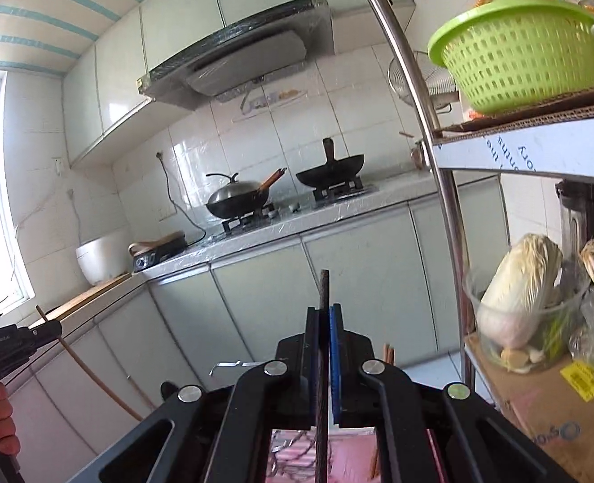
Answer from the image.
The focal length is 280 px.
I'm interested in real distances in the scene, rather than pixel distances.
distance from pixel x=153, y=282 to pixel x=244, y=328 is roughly 48cm
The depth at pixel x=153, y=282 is 116cm.
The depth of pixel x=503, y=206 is 82cm.
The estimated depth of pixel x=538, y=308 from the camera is 30cm.
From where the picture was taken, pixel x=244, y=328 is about 113cm away.
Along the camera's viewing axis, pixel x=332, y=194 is 121cm out.
